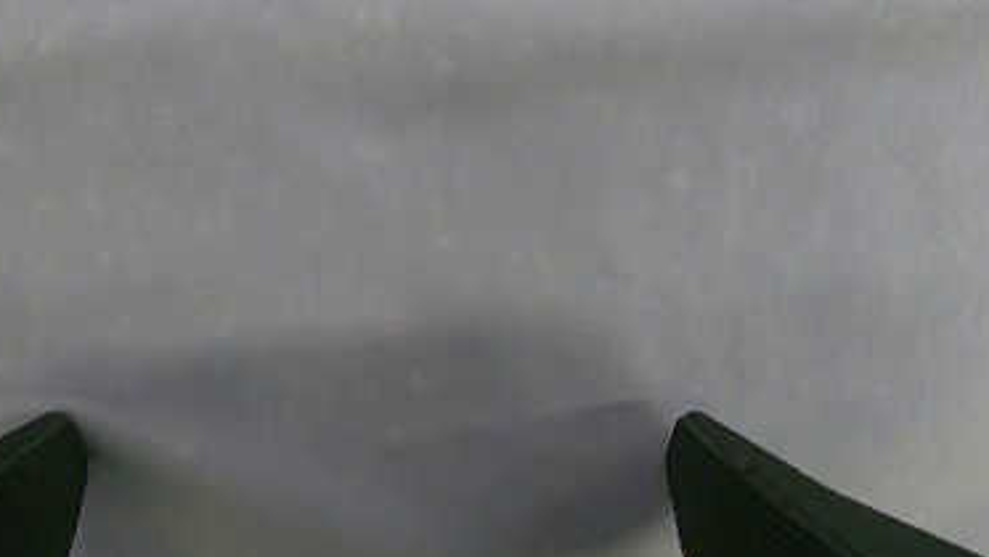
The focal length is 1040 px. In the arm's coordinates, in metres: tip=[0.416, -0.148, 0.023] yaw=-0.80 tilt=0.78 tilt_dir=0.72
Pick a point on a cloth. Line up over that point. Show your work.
Cloth: at (367, 83)
Spot straight below the gripper: (367, 428)
Offset right in the image: about 0.001 m
Offset up in the image: about 0.051 m
Image right, in the arm's axes = (cos(yaw), sin(yaw)) = (cos(-0.80), sin(-0.80)) = (0.697, -0.717)
Image up, in the arm's axes = (-sin(yaw), cos(yaw)) = (0.717, 0.697)
Move = offset right * image right + offset up * image up = 0.001 * (0.697, -0.717) + 0.051 * (0.717, 0.697) = (0.037, 0.035) m
Goal = tip + move = (0.416, -0.148) + (0.037, 0.035) = (0.453, -0.113) m
Length of the move = sqrt(0.037^2 + 0.035^2) = 0.051 m
Already lined up (within 0.02 m)? 0.051 >= 0.02, so no
